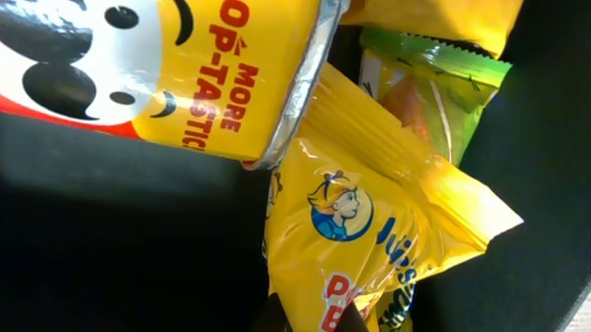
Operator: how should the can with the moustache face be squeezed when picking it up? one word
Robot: Gently
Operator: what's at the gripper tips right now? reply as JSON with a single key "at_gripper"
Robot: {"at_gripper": "yellow packet with a round picture of a girl on it"}
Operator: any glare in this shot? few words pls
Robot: Yes, on the shiny packaging
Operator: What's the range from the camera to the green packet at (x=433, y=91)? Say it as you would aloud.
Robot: five inches
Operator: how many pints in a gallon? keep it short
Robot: 8 pints
